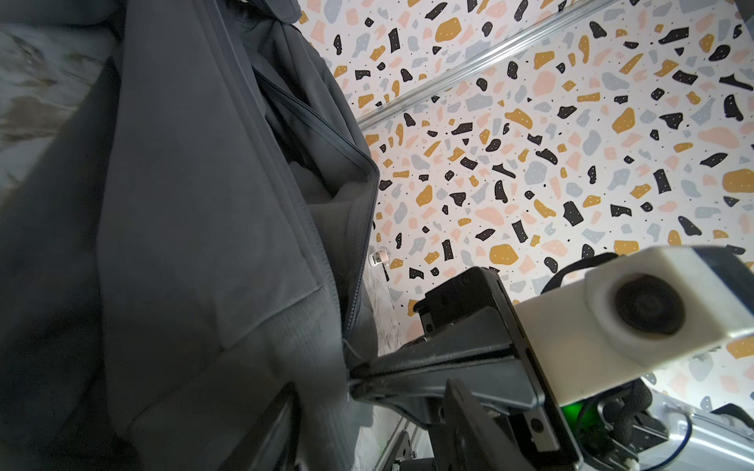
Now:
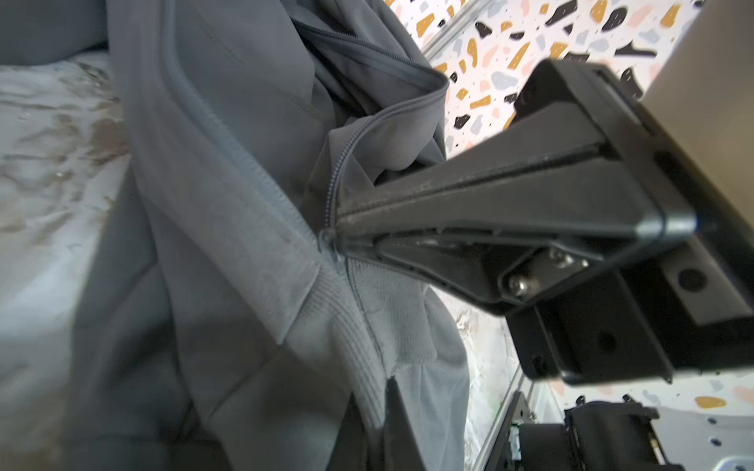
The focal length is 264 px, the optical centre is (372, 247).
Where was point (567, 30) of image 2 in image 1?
[465, 141]
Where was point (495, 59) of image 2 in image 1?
[415, 144]
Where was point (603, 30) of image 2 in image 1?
[486, 150]
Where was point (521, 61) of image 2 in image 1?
[433, 153]
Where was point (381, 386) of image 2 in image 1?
moved
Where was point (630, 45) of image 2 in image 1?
[501, 166]
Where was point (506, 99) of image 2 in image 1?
[420, 177]
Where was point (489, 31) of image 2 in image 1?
[413, 122]
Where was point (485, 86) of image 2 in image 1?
[406, 163]
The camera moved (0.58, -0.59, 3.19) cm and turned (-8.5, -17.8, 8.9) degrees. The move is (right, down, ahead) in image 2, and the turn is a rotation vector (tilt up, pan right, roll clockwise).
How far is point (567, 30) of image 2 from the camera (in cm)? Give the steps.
Match in image 1: (465, 141)
Lens distortion: small, but non-square pixels can throw off triangulation
Depth by eye ≈ 56.4 cm
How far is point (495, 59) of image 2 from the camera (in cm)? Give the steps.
Match in image 1: (415, 144)
Lens distortion: small, but non-square pixels can throw off triangulation
Depth by eye ≈ 64.2 cm
